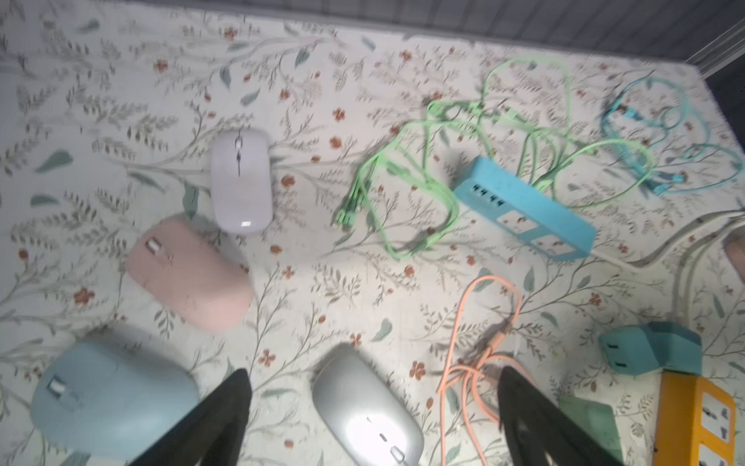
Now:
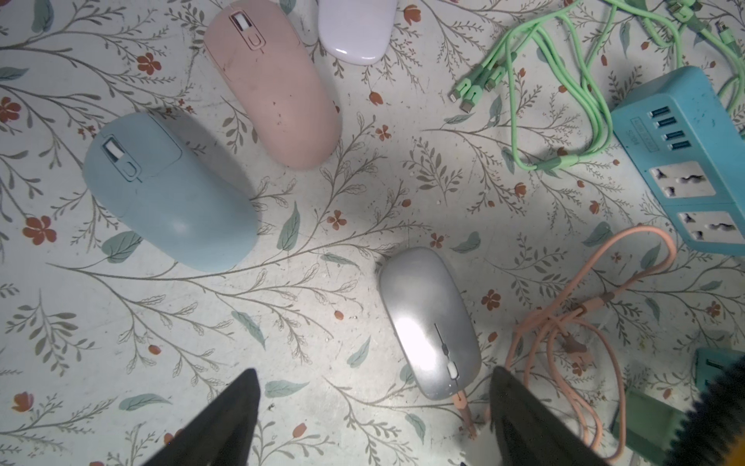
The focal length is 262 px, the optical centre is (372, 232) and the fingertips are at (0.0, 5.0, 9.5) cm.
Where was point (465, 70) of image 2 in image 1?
[338, 203]
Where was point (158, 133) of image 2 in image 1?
[96, 355]
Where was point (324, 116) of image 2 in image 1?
[232, 286]
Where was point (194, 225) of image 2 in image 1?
[136, 419]
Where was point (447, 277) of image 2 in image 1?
[369, 372]
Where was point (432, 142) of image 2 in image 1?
[329, 263]
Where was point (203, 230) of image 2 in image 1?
[146, 421]
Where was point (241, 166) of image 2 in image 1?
[175, 347]
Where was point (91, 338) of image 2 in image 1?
out of view
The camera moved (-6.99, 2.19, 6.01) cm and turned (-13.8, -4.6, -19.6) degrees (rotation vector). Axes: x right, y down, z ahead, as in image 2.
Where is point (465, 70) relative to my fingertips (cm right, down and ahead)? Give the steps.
Same point in image 1: (338, 203)
Lens distortion: small
Without the rotation = (338, 203) rotated by (13.8, 4.6, 19.6) degrees = (381, 131)
Disparity in x = 381 - 465 = -84 px
Pixels from centre = 381 - 372 = 9 px
Depth = (focal length · move right - pixels from centre · move ahead) / disparity = (262 · (-6.99) - 9 · 6.01) / (-84) = (-1831.38 - 54.09) / (-84) = -1885.47 / (-84) = 22.4 cm
Right of the camera ≈ 8.0 cm
Down from the camera ≈ -13.0 cm
From the fingertips = (right, down, depth) - fingertips = (8.0, -13.0, 22.4) - (0.0, 5.0, 9.5) = (8.0, -18.0, 12.9) cm
Would the fingertips close on that exact spot? no
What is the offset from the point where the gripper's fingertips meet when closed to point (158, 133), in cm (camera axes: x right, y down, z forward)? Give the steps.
Same point in image 1: (96, 355)
Lens distortion: small, but non-square pixels can throw off triangulation
Depth ≈ 15.8 cm
Right of the camera ≈ -12.9 cm
Down from the camera ≈ -5.6 cm
From the fingertips = (right, down, depth) - fingertips = (-12.9, -5.6, 15.8) - (0.0, 5.0, 9.5) = (-12.9, -10.6, 6.3) cm
Would the fingertips close on that exact spot? no
